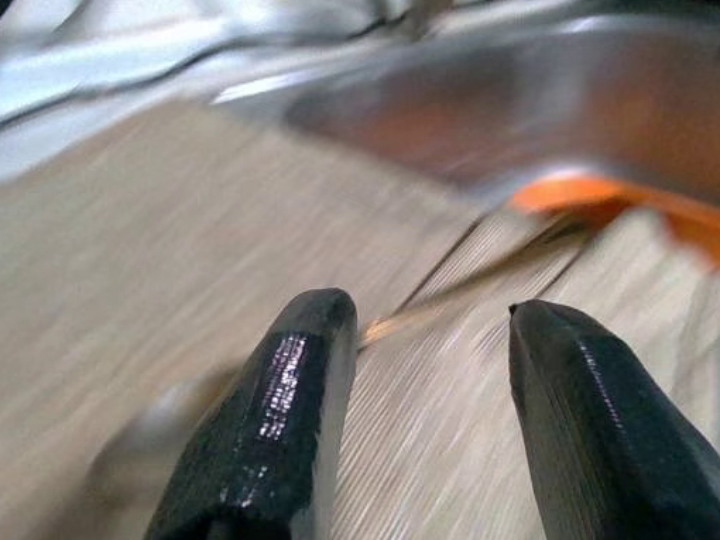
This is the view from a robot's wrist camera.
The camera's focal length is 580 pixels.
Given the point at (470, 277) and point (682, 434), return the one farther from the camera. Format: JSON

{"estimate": "point at (470, 277)"}

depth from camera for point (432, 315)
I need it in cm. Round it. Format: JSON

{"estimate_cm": 21}

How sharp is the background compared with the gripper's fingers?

The background is noticeably blurry, while the fingers are in clearer focus.

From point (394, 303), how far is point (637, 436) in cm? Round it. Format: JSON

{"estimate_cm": 15}

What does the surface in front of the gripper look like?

It is a light brown or beige surface with a wood-like look and some dark lines running across it.

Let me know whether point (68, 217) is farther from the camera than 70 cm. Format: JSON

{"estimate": false}

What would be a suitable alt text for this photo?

Two dark gripper fingers reach over a pale brown surface towards a blurry, shiny metallic object with something bright orange by it.

